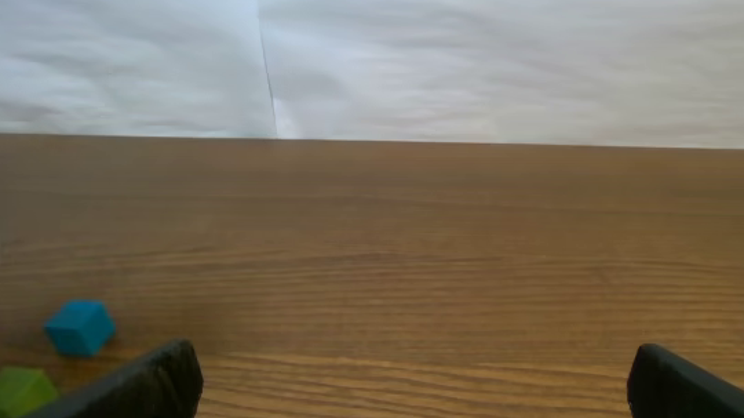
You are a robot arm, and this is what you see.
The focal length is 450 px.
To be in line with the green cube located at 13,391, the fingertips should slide 23.2 cm left.
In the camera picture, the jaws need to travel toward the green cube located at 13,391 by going down.
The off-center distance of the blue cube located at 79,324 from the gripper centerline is 23.2 cm left.
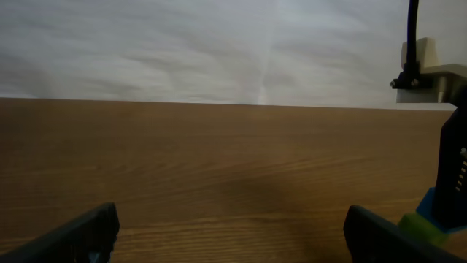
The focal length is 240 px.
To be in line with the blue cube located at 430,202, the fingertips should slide 16.5 cm right.
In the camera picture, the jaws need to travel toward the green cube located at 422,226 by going down.
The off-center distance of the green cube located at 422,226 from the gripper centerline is 16.4 cm right.
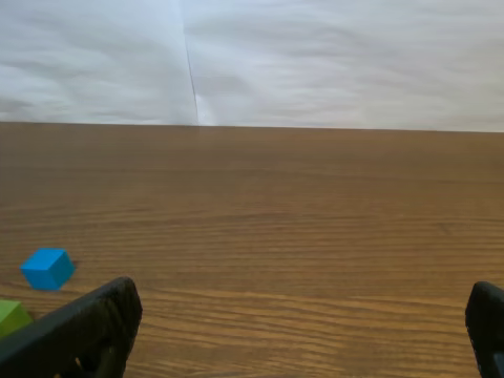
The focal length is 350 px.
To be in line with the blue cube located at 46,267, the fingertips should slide 23.3 cm left.
